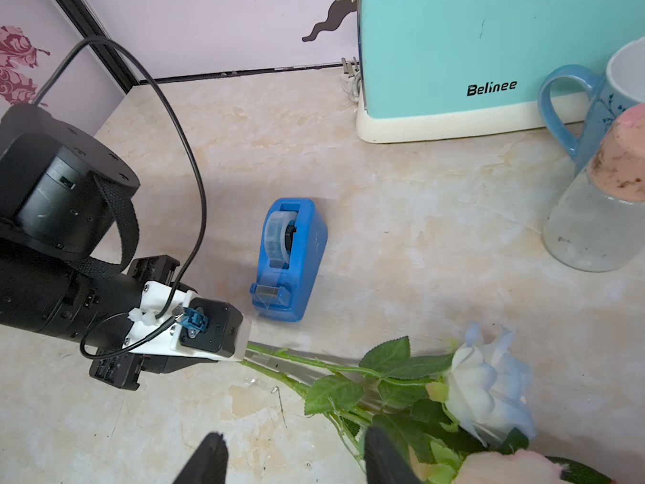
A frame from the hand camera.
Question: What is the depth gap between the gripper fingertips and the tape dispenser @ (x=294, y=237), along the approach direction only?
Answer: Approx. 244 mm.

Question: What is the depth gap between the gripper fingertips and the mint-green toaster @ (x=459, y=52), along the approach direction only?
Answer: Approx. 293 mm.

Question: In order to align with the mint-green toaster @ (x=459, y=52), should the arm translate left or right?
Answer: Should be right.

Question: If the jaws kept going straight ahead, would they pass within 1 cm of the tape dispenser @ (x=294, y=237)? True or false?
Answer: false

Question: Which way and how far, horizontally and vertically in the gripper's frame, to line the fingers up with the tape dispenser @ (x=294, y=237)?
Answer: You'd move 3 mm left and 35 mm down.

